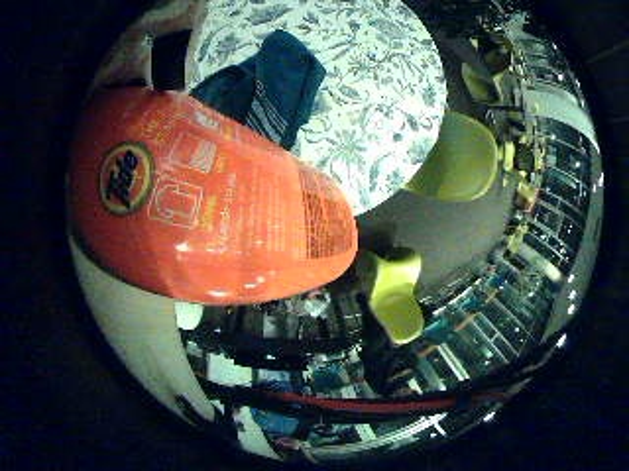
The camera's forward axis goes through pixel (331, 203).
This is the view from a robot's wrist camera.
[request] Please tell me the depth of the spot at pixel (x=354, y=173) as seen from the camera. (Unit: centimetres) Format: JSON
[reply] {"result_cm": 38.5}
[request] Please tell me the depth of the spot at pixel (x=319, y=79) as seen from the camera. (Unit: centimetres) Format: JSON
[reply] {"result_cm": 25.4}
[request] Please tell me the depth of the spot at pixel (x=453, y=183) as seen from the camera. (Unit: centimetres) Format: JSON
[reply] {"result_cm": 61.0}
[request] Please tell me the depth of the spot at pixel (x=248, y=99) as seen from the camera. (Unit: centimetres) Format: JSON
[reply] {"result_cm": 19.9}
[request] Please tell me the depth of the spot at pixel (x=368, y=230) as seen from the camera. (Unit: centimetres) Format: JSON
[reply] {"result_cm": 144.2}
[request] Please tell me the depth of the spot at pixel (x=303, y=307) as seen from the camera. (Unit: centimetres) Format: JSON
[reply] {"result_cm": 106.2}
